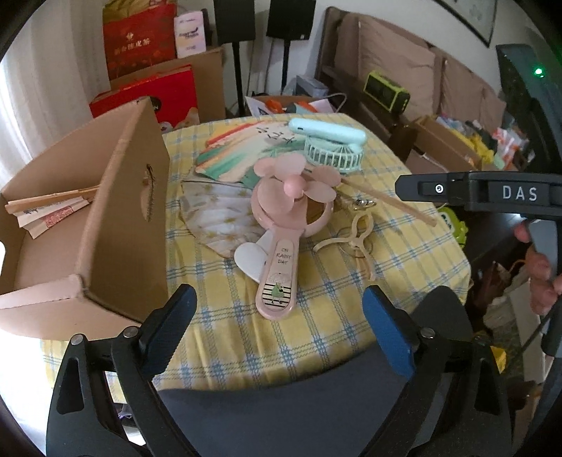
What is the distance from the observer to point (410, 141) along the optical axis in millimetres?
494

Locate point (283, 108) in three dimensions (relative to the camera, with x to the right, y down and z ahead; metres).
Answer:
(0.023, -0.447, 0.719)

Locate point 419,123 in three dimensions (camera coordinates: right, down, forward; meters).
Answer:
(0.630, -0.462, 0.723)

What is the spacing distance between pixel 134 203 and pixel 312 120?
233 mm

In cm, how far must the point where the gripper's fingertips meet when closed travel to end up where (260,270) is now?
5.6

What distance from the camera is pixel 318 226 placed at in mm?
204

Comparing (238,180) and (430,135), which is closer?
(238,180)

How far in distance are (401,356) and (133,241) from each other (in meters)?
0.169

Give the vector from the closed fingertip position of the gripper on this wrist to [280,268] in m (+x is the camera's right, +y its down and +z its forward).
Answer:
(0.003, -0.001, 0.050)

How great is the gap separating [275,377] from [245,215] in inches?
6.35

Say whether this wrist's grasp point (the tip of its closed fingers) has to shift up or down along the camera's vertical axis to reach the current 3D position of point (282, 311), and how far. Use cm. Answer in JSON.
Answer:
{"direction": "down", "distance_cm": 3.1}

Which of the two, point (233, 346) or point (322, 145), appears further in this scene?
point (322, 145)

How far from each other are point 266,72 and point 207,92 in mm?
497

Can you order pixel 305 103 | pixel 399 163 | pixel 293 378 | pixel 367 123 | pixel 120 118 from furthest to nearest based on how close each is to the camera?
pixel 305 103 > pixel 367 123 > pixel 399 163 > pixel 120 118 > pixel 293 378

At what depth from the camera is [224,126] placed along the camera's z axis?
0.343 m

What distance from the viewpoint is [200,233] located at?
0.706 ft

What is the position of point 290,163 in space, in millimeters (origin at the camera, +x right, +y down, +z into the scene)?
(13, -64, 208)

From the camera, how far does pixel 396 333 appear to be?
69 mm

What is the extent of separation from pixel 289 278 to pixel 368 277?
8.4cm

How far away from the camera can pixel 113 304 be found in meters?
0.087

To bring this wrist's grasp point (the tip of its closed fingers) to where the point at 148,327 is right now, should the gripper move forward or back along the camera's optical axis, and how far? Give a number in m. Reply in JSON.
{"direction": "back", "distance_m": 0.063}

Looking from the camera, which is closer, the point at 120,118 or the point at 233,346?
the point at 233,346

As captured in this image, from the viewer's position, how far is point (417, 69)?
680 mm

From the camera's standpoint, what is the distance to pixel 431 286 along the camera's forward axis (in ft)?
0.641

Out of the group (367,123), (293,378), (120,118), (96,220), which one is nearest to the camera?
(96,220)

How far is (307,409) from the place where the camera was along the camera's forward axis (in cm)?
10.6

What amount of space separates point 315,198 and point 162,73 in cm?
59.5
